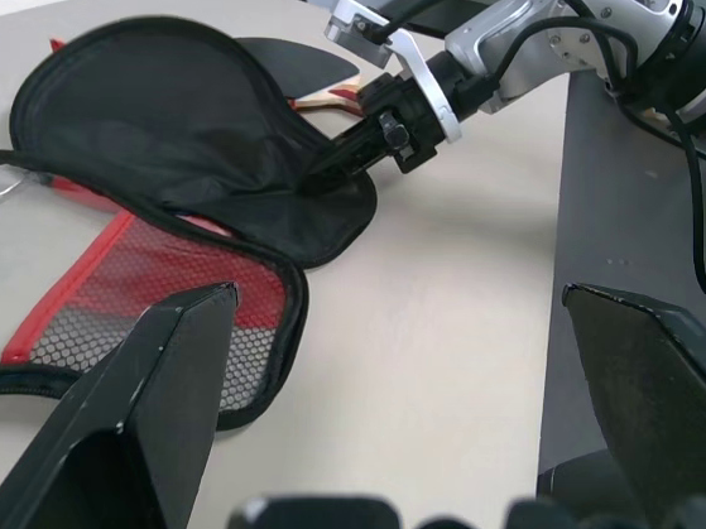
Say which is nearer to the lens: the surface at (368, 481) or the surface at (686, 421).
surface at (686, 421)
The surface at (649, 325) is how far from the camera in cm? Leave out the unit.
7.5
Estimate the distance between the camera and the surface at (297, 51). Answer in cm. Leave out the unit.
54.6
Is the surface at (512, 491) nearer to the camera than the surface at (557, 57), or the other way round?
surface at (512, 491)
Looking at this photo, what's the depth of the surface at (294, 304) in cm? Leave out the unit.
26.7
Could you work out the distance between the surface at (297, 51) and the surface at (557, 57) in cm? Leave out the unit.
33.0
